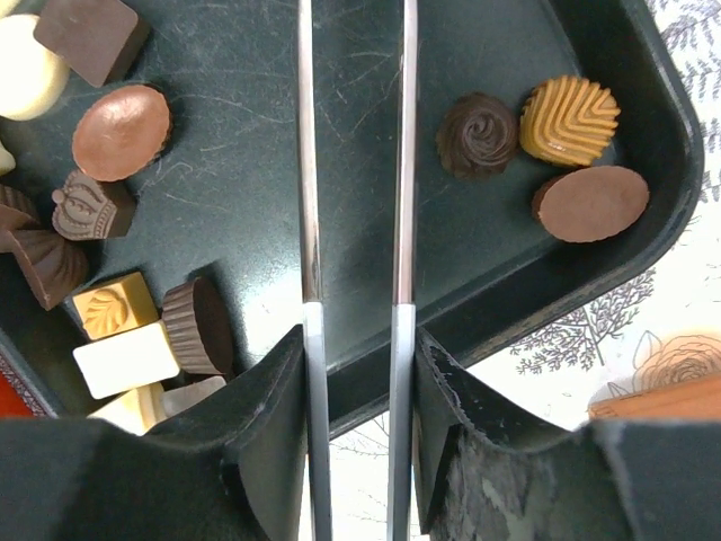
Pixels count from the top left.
Work out how far the spot at pixel (541, 109) is from the camera's viewpoint. Answer in cm. Leave out the unit. Answer: 15.5
Distance of the spot at pixel (311, 299) from the lens in cm? Leave out the unit. Answer: 11.8
What is the direct line distance between the spot at pixel (480, 284) and the spot at pixel (311, 299) in cm? Leave out the unit. Answer: 8.8
What's the depth of the spot at pixel (163, 204) in this frame in cm? Leave out the unit. Answer: 18.4
depth of the spot at pixel (637, 212)
Answer in cm. Leave out the unit. Answer: 16.1
depth from camera for the spot at pixel (1, 219)
Answer in cm. Leave out the unit. Answer: 16.8
How far away does the spot at pixel (480, 284) sit from the point where this was shot in cm? Leave out the unit. Answer: 18.4
Depth reading at the spot at pixel (51, 366) in cm? Leave out the unit. Answer: 18.0
